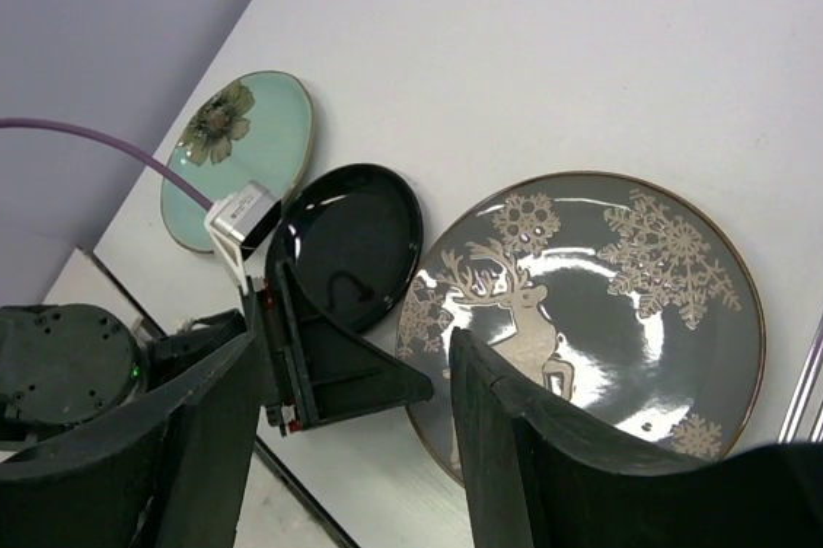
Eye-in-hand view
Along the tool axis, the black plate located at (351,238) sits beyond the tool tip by 23.9 cm.
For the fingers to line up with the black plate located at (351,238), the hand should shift 1.3 cm to the left.
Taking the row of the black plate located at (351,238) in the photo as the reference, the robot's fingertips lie below it.
